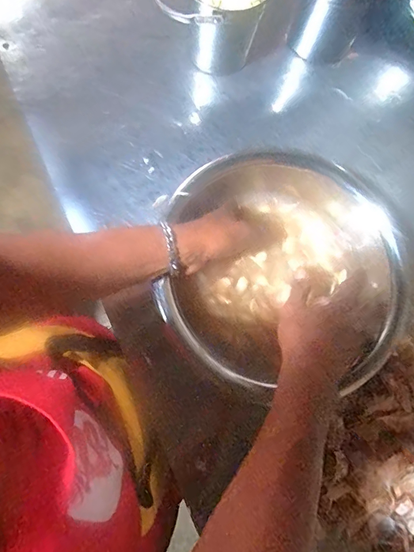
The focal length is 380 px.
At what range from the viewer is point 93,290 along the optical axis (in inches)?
13.67

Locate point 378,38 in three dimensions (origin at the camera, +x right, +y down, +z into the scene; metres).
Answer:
(0.274, -0.381, 0.594)

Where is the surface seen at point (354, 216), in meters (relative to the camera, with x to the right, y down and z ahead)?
(0.202, -0.083, 0.525)

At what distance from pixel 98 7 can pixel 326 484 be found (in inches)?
30.91

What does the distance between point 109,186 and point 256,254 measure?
0.792 feet

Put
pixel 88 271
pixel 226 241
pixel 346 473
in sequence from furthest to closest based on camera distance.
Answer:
1. pixel 346 473
2. pixel 226 241
3. pixel 88 271

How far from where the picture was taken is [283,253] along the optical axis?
1.661 ft

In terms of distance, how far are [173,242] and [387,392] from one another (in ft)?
1.095

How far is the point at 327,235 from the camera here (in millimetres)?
518

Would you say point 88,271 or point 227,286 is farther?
point 227,286

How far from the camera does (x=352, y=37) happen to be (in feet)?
1.934

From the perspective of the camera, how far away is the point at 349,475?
1.554 ft

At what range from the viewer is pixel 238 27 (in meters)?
0.533

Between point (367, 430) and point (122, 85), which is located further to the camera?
point (122, 85)

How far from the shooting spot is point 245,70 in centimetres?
60.1

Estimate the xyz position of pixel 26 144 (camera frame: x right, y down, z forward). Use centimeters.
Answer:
(-70.8, -51.6, 140.0)

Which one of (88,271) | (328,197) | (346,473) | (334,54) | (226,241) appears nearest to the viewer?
(88,271)

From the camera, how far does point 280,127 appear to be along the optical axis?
24.25 inches

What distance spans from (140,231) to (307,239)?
252mm

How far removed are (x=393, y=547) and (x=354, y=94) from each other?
63.0 cm

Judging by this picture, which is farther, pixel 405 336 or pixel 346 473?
pixel 405 336

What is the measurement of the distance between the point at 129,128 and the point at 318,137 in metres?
0.311

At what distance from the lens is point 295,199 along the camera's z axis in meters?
0.529
